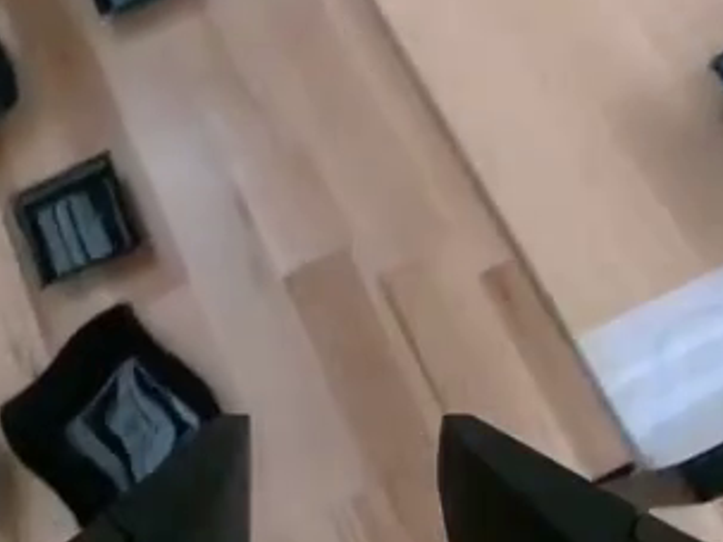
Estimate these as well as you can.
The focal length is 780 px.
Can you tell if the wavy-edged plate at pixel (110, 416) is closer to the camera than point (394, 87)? Yes.
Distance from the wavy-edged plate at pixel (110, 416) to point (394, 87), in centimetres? About 23.4 cm.
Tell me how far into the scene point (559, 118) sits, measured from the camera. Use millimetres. About 264 mm.
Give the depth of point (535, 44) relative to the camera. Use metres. About 0.274 m.
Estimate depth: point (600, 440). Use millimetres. About 373 mm.
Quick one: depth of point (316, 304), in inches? About 15.7 in.
